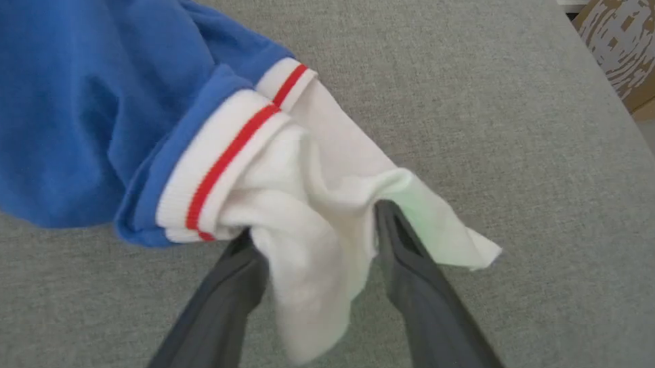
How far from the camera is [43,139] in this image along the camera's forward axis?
10.7cm

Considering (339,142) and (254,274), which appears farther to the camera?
(339,142)

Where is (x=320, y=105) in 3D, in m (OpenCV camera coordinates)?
(-0.004, -0.037, 0.157)

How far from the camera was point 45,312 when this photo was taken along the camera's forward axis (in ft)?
0.425

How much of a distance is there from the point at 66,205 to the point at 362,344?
0.409 ft

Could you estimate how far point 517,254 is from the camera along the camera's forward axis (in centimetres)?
16.6

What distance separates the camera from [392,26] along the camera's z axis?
0.660ft

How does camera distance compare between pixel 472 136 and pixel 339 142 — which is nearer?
pixel 339 142

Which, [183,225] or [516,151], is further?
[516,151]

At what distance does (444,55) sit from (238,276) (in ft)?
0.592

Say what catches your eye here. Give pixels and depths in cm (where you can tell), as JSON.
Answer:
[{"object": "royal-blue jersey T-shirt", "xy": [64, 59]}, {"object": "grey woven-fabric table", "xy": [437, 26], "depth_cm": 20.9}, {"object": "white sleeve", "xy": [335, 153], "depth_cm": 14.5}]

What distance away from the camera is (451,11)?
8.57 inches

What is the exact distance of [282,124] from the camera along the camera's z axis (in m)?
0.096

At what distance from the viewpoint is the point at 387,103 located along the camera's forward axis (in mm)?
179

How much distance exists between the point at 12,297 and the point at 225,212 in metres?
0.110

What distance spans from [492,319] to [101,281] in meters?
0.170

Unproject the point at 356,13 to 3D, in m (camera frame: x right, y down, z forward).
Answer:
(0.018, -0.105, 0.200)

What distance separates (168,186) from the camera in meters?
0.089
